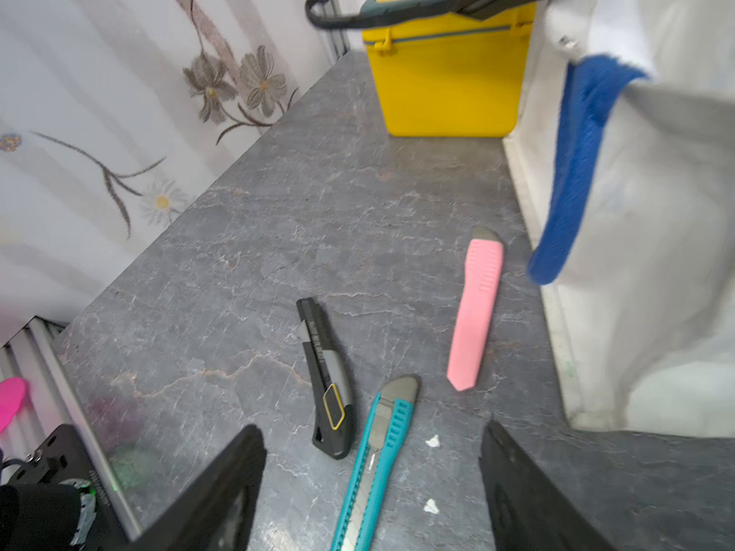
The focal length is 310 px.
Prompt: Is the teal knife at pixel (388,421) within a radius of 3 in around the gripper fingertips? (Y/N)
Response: N

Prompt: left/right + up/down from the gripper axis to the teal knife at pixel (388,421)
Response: right 0.7 in; down 5.3 in

